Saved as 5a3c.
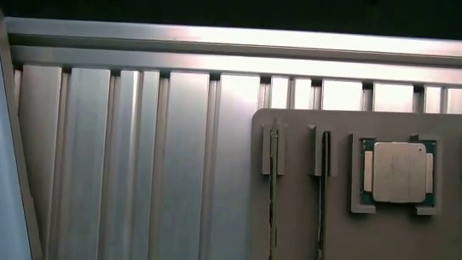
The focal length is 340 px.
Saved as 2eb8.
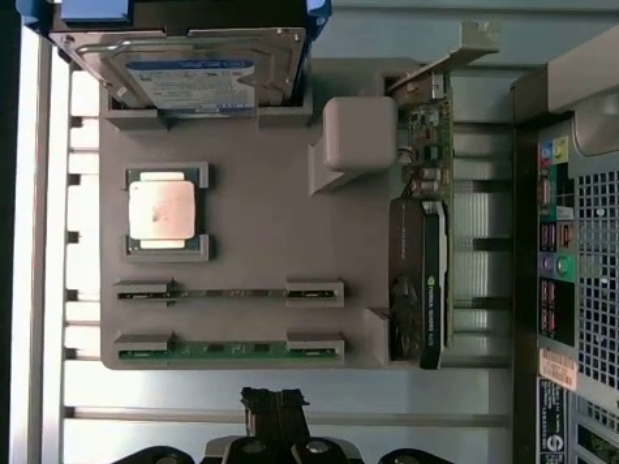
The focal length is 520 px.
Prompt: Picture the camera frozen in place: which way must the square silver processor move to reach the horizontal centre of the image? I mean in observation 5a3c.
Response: left

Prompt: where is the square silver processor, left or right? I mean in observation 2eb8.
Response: left

